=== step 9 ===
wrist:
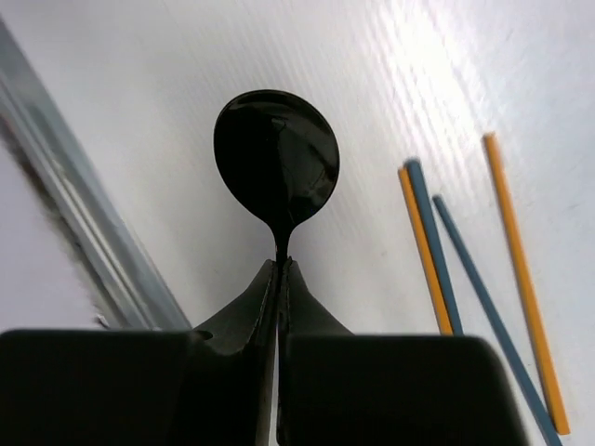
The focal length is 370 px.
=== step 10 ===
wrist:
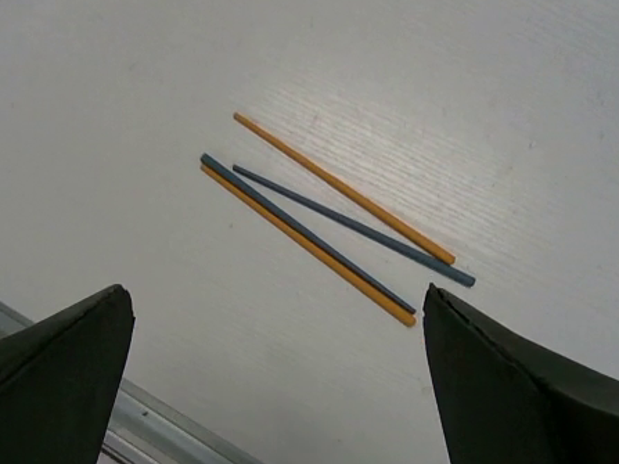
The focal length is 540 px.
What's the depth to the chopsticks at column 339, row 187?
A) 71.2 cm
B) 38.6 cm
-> B
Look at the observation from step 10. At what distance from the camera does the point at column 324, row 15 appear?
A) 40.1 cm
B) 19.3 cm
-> A
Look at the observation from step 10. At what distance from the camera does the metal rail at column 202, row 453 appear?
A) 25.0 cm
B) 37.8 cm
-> B
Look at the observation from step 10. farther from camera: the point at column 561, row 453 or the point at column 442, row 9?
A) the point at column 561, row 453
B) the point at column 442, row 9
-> B
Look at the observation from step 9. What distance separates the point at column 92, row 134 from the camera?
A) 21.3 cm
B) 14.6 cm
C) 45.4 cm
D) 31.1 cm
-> A
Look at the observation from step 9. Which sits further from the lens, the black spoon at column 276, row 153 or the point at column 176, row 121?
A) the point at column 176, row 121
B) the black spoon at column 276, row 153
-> A
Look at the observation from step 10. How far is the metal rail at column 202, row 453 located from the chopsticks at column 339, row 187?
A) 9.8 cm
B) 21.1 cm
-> B
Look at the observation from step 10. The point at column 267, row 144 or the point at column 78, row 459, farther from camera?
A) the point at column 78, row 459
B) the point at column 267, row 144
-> B
